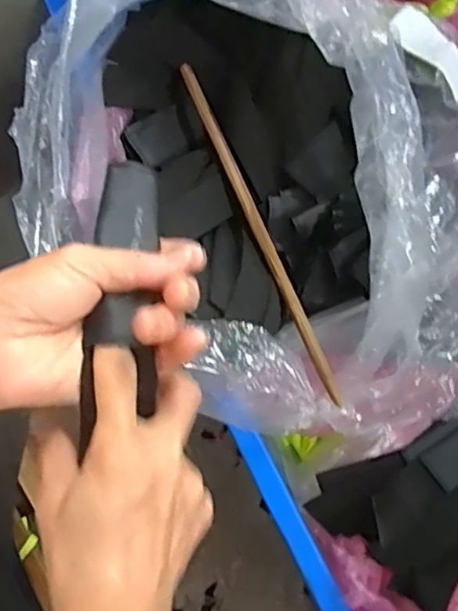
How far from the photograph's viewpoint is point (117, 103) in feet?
1.81

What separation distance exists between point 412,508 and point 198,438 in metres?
0.48

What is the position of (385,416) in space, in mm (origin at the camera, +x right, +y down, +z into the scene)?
(131, 93, 493)

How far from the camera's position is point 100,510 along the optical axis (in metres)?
0.26

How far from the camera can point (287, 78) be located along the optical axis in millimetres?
566

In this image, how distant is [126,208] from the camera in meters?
0.32

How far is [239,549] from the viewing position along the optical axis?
93.4cm

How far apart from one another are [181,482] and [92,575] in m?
0.06

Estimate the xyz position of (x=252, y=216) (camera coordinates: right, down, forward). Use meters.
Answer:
(0.021, -0.082, 0.540)

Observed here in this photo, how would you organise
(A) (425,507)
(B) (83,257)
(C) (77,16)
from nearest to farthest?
(B) (83,257) < (C) (77,16) < (A) (425,507)

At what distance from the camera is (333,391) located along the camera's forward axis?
0.49 metres

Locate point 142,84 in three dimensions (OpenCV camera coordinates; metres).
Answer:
(-0.084, -0.213, 0.561)

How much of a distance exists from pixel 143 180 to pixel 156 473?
15.6 cm

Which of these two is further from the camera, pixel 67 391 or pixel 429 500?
pixel 429 500

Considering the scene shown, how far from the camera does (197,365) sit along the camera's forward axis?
46.1 cm

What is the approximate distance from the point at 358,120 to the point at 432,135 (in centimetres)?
8.5

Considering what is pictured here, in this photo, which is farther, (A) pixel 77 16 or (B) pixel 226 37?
(B) pixel 226 37

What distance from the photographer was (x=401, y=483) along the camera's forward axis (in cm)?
54.5

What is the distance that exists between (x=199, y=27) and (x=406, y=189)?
25.6 cm

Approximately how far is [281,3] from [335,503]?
45.2 centimetres

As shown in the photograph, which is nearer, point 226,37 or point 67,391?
point 67,391

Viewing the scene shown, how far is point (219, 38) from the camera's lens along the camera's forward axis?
0.56 meters

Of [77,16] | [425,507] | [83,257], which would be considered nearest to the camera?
[83,257]
